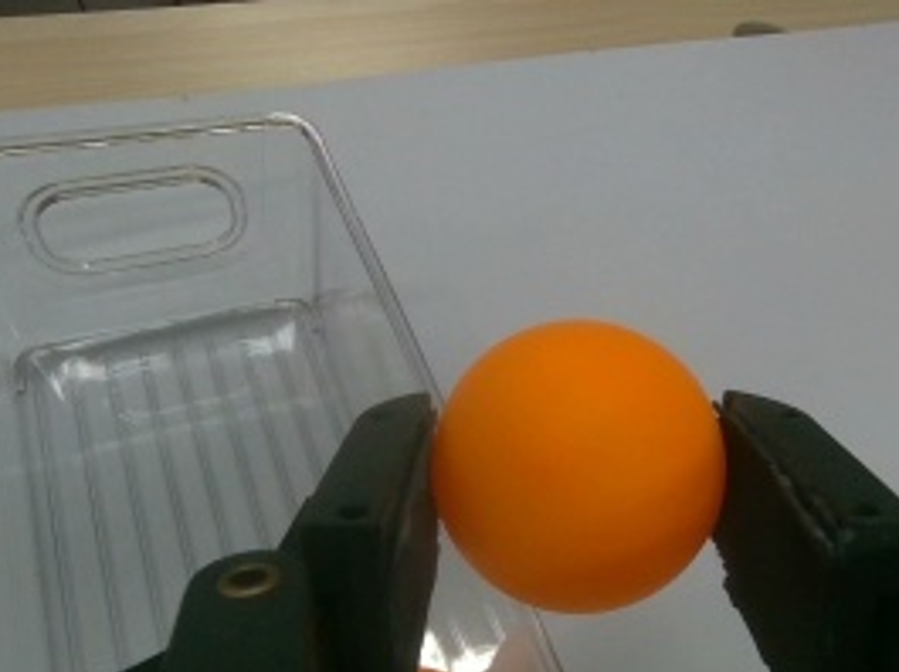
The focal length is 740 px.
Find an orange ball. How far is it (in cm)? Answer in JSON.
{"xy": [578, 456], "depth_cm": 8.0}
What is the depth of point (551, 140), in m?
0.325
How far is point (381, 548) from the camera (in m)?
0.072
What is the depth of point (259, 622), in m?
0.063
